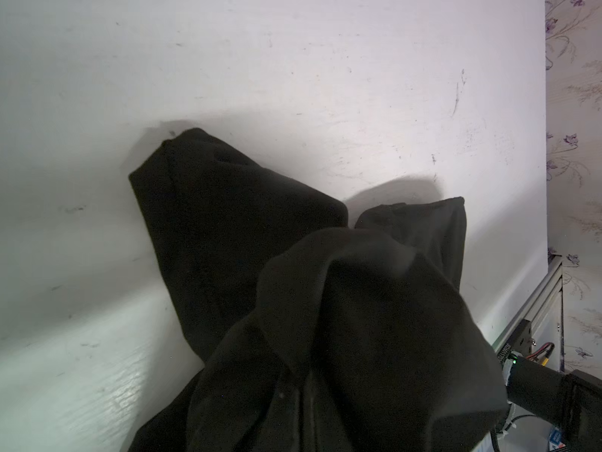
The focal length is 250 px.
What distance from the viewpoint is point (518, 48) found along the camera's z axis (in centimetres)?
34.7

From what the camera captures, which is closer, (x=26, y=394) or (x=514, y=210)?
(x=26, y=394)

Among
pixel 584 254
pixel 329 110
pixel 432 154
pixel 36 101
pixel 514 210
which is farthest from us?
pixel 584 254

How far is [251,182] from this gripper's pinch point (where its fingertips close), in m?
0.088

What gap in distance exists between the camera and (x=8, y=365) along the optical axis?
0.341 feet

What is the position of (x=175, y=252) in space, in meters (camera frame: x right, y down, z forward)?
(-0.063, 0.013, 0.129)

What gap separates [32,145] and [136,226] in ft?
0.151

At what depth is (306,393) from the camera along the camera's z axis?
7.2 cm

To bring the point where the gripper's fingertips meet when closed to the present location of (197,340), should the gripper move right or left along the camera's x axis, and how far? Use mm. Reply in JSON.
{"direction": "left", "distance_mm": 56}

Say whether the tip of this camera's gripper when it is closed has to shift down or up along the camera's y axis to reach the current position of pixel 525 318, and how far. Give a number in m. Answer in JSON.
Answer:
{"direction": "down", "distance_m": 0.099}

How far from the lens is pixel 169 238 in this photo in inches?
4.99

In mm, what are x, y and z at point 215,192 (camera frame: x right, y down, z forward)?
(-44, -16, 132)

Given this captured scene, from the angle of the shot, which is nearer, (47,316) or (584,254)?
(47,316)

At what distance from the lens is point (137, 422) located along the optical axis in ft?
0.426

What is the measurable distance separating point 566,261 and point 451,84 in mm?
537

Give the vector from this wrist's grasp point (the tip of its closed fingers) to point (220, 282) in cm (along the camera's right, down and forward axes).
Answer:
(-4.3, -2.2, 4.2)

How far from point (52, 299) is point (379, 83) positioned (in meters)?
0.238

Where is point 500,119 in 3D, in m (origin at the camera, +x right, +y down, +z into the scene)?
(0.265, -0.132, 0.331)

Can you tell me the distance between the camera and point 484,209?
0.324m

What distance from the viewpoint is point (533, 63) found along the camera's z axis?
0.380 meters

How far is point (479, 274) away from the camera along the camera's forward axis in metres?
0.328

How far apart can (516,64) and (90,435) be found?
548 millimetres

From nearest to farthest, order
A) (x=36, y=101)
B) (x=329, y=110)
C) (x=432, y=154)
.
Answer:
(x=36, y=101) < (x=329, y=110) < (x=432, y=154)

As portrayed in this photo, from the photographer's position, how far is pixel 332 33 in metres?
0.176

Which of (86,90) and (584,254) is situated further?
(584,254)

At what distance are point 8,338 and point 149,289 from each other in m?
0.050

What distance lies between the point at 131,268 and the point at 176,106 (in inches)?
3.07
